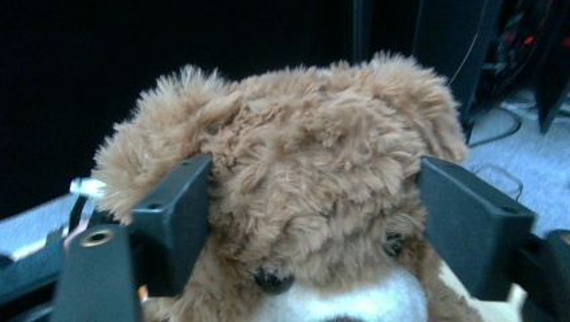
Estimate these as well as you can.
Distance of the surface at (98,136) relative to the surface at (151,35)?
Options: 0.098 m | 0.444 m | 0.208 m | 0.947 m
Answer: 0.444 m
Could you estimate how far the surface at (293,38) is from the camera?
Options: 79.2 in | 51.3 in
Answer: 51.3 in
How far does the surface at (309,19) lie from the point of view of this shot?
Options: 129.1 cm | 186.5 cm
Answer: 129.1 cm
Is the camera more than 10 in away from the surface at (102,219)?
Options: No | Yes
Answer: Yes
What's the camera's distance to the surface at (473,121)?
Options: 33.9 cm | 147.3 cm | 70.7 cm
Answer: 147.3 cm
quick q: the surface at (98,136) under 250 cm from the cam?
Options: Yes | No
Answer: Yes
